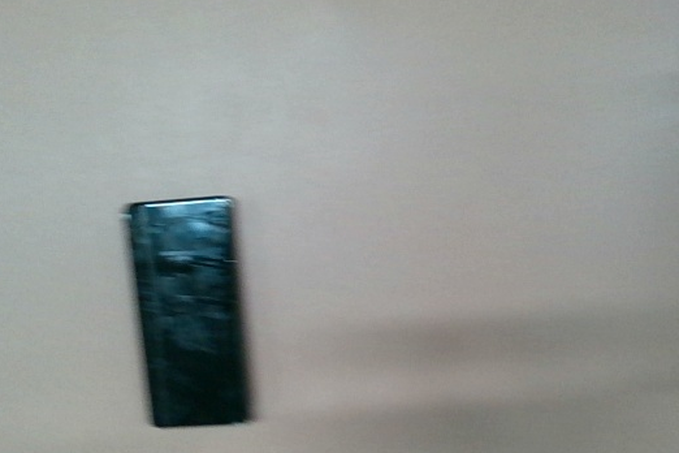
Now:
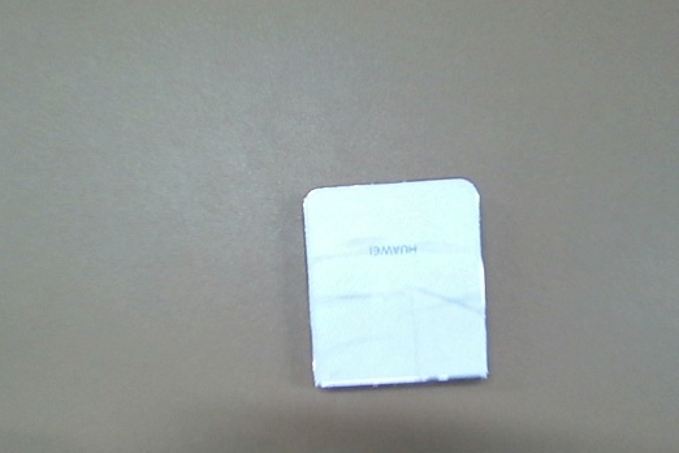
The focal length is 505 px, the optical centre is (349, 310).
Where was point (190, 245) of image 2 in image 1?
[102, 283]
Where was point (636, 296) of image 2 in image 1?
[391, 235]
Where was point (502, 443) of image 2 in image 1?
[330, 351]
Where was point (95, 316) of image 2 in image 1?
[62, 342]
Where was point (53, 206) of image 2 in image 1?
[12, 282]
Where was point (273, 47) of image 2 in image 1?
[109, 140]
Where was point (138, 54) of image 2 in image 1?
[27, 170]
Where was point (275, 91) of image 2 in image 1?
[119, 169]
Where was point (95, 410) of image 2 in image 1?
[82, 397]
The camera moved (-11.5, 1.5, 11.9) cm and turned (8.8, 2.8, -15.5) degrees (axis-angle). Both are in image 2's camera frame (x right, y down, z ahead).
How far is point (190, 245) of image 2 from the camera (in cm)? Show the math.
Match in image 1: (102, 283)
Lens distortion: small
With the camera's turn undone = (102, 283) rotated by (-8.8, -2.8, 15.5) degrees = (79, 290)
Shift in x = 79 - 190 = -111 px
Pixels from centre = 79 - 349 = -270 px
Depth = (focal length * move right - pixels from centre * move ahead) / shift = (505 * (-11.5) - (-270) * 11.9) / (-111) = (-5807.5 - (-3213)) / (-111) = -2594.5 / (-111) = 23.4 cm
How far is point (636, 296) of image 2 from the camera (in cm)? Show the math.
Match in image 1: (391, 235)
Lens distortion: small
With the camera's turn undone = (391, 235) rotated by (-8.8, -2.8, 15.5) degrees = (374, 323)
Shift in x = 374 - 636 = -262 px
Pixels from centre = 374 - 349 = 25 px
Depth = (focal length * move right - pixels from centre * move ahead) / shift = (505 * (-11.5) - 25 * 11.9) / (-262) = (-5807.5 - 297.5) / (-262) = -6105 / (-262) = 23.3 cm
